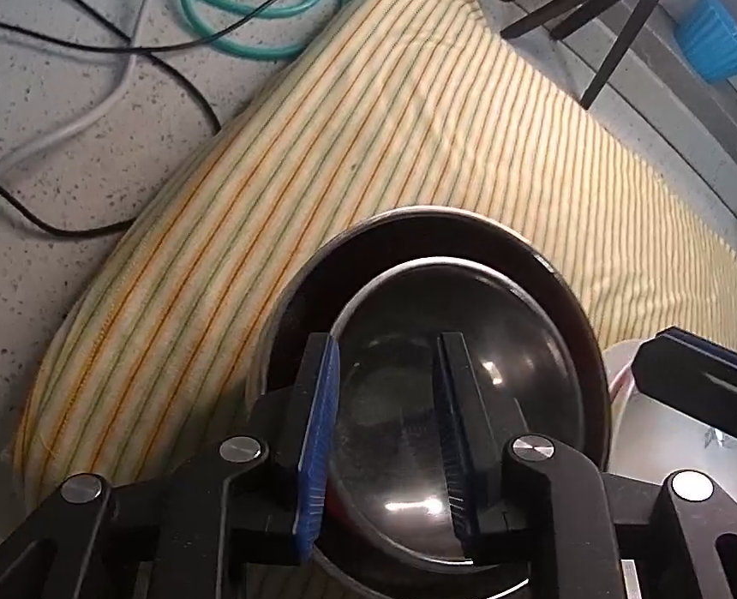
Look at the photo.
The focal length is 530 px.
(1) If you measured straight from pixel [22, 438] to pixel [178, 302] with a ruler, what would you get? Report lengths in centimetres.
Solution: ~8.7 cm
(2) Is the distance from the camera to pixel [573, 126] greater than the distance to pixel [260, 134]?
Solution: yes
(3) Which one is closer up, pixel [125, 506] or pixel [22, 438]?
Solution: pixel [125, 506]
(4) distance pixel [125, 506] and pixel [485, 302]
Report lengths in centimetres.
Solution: ~15.3 cm
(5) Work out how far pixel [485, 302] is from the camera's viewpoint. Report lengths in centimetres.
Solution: ~19.9 cm
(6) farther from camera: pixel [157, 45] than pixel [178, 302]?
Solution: yes
